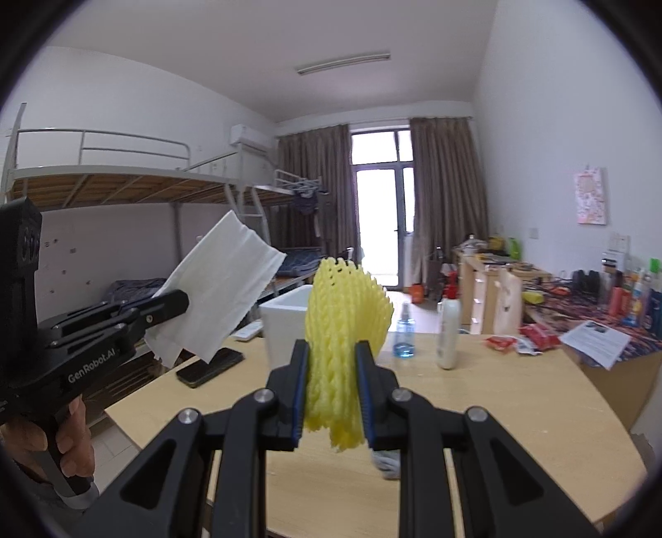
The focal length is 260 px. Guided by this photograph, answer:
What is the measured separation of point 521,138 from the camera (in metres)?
1.508

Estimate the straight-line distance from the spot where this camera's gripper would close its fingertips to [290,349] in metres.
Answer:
0.302

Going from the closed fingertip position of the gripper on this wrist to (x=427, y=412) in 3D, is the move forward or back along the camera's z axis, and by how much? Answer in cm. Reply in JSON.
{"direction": "back", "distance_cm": 6.3}

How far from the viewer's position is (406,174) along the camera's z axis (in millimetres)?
3538

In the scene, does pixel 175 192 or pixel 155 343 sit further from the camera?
pixel 175 192

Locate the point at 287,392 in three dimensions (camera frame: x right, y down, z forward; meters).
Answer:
(-0.015, 0.038, 0.081)

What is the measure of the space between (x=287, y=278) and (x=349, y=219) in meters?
1.405

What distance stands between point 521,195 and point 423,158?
1.843 meters

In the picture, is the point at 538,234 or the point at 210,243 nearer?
the point at 210,243

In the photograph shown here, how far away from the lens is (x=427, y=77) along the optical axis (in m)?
2.382

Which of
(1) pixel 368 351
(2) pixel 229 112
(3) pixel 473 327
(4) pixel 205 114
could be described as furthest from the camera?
(2) pixel 229 112

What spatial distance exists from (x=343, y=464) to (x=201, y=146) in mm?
3394

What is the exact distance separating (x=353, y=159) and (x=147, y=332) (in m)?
4.073

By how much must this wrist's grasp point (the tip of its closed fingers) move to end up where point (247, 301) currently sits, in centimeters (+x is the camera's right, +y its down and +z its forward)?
(-7.3, -2.0, 8.1)

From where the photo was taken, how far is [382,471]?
0.793ft

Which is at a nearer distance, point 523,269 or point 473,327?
point 523,269

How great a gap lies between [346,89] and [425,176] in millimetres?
1740

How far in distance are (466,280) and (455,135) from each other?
2.311 m

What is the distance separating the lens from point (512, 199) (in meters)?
2.022

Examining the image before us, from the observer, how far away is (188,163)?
4.742 ft

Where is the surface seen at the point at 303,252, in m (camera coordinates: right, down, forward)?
(-0.430, -0.451, 3.836)

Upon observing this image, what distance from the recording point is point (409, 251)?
147.46 inches

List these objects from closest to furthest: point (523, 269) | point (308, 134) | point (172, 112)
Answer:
point (523, 269) < point (172, 112) < point (308, 134)

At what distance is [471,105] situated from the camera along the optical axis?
2.785 metres

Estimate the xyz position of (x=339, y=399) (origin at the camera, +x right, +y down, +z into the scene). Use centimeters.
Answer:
(0.3, 4.4, 8.9)

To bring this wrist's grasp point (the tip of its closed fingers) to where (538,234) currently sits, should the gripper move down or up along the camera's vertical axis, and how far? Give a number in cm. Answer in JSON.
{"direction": "up", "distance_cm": 42.0}

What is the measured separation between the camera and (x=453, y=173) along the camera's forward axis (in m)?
3.125
